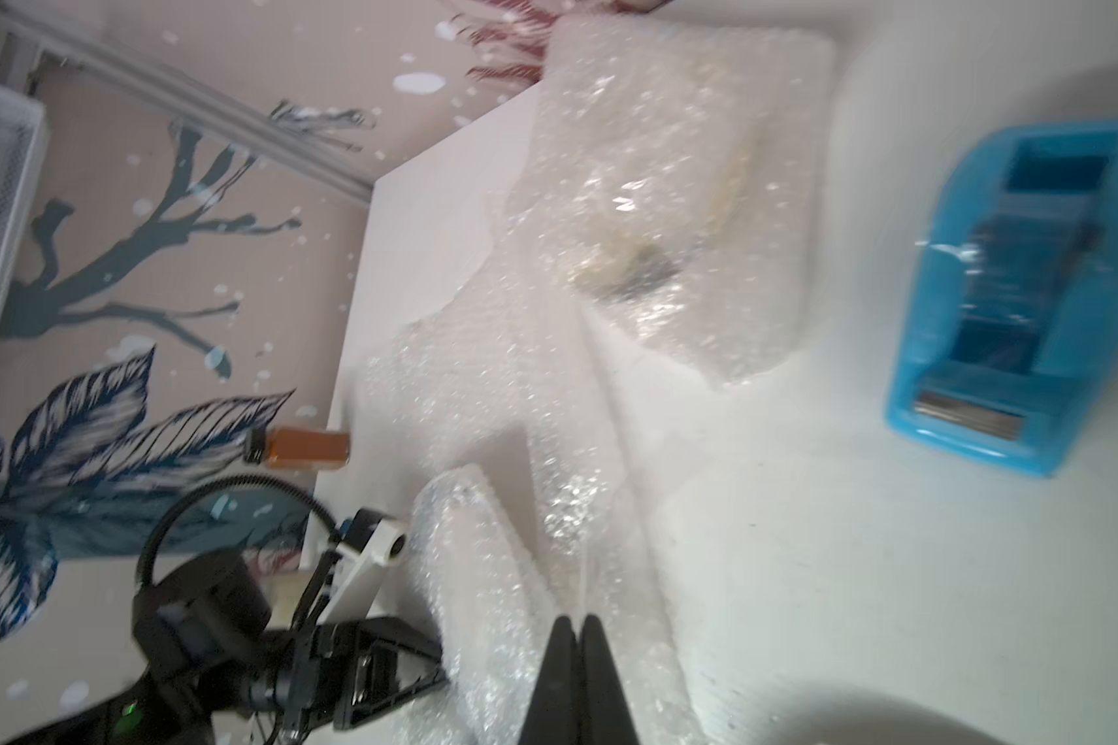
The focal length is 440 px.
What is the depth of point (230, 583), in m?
0.33
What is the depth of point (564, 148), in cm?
27.5
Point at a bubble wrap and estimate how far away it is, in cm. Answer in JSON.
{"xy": [660, 205], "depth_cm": 23.0}
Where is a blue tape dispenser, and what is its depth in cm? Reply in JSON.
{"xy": [1061, 208], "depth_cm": 12.3}
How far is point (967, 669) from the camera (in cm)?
15.4
